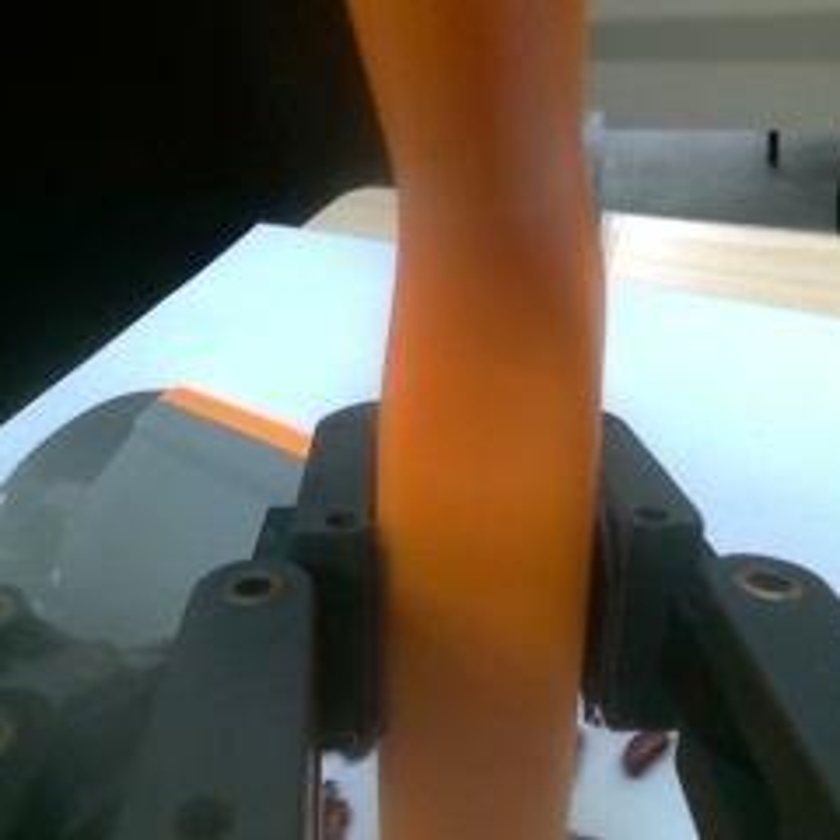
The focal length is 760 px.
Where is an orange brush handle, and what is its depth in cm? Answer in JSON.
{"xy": [474, 61], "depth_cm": 6.5}
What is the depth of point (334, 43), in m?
1.047
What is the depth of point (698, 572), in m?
0.073
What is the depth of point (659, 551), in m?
0.075
